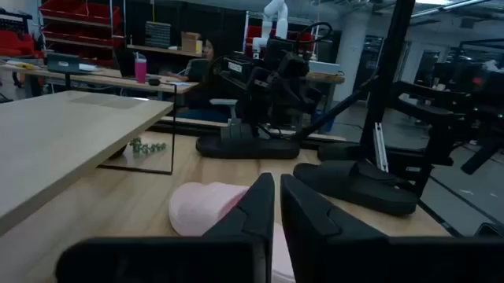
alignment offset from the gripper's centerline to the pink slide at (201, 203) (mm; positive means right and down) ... (-85, 149)
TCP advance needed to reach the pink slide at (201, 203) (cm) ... 21.6
